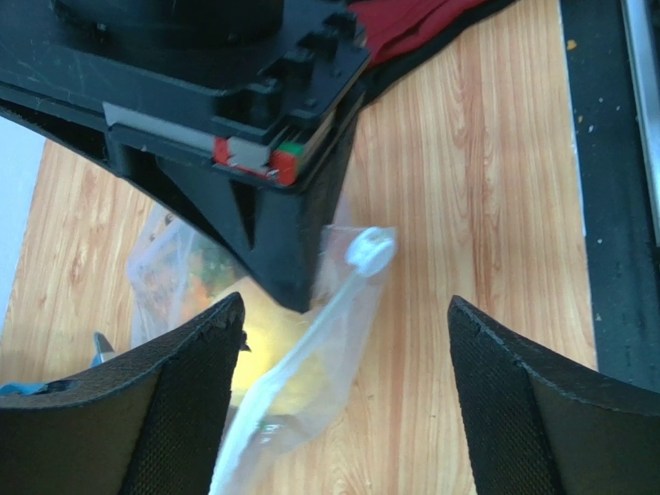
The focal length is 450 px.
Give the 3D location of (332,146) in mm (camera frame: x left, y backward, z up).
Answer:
(-1, -124, 28)

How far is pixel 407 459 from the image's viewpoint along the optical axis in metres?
0.293

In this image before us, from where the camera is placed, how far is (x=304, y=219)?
0.140 m

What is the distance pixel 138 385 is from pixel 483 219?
27.1 centimetres

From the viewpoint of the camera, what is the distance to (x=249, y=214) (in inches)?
5.83

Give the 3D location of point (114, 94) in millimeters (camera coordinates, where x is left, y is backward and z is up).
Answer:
(49, -103, 35)

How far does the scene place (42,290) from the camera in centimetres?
58.6

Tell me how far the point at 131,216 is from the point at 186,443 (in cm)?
47.3

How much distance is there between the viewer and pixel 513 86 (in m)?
0.319

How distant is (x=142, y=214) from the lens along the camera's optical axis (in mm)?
513

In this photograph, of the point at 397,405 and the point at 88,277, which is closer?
the point at 397,405

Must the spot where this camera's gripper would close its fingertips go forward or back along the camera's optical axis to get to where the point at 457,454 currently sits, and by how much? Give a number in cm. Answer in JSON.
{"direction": "forward", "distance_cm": 12.9}

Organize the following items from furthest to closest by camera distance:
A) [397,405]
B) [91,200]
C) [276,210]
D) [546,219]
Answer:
[91,200] → [397,405] → [546,219] → [276,210]

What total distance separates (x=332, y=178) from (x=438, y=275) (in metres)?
0.193

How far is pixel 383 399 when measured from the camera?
31.2 cm

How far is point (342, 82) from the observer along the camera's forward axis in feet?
0.389

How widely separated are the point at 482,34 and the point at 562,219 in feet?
0.538

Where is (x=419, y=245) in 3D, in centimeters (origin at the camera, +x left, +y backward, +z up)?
(-6.6, -32.7, 0.2)

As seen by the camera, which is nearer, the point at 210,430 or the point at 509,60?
the point at 210,430

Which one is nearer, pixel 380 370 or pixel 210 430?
pixel 210 430

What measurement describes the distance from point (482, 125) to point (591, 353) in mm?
172

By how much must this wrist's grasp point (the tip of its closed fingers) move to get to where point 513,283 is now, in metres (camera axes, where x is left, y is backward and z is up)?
(-0.115, -0.137, -0.003)

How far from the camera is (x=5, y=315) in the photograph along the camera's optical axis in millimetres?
620

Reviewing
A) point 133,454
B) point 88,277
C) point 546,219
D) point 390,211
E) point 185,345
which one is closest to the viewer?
point 133,454

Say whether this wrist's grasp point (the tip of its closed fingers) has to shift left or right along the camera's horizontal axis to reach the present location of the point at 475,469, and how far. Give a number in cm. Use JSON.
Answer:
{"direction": "right", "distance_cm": 3.4}

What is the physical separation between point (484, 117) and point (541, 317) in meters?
0.150

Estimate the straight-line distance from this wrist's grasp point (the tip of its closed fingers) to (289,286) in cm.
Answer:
2.6
